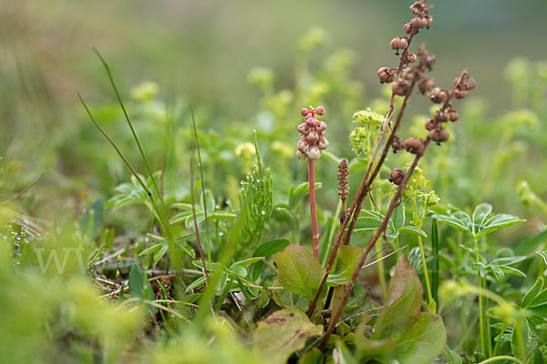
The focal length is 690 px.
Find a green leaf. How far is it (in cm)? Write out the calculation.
Pixel: (399, 302)
Edge pixels: (389, 338), (406, 255)
Size in pixels = √((406 - 389)² + (338 - 255)²) = 85 px
Real size ≈ 3.4 cm
Distance from the camera = focal length · real size / size in pixels = 690 · 3.4 / 85 = 27.6 cm
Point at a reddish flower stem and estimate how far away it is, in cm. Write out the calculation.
Pixel: (366, 251)
Edge pixels: (319, 348), (427, 140)
Size in pixels = √((427 - 319)² + (348 - 140)²) = 234 px
Real size ≈ 9.1 cm
Distance from the camera = focal length · real size / size in pixels = 690 · 9.1 / 234 = 26.8 cm
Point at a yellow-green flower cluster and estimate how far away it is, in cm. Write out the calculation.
Pixel: (365, 130)
Edge pixels: (356, 154), (372, 111)
Size in pixels = √((372 - 356)² + (154 - 111)²) = 46 px
Real size ≈ 2.0 cm
Distance from the camera = focal length · real size / size in pixels = 690 · 2.0 / 46 = 30.0 cm
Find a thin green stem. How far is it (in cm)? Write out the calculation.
Pixel: (202, 182)
Edge pixels: (190, 104), (211, 266)
Size in pixels = √((211 - 190)² + (266 - 104)²) = 163 px
Real size ≈ 6.8 cm
Distance from the camera = focal length · real size / size in pixels = 690 · 6.8 / 163 = 28.8 cm
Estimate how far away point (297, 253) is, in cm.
28.2
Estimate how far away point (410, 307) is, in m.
0.273
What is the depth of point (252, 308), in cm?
30.2
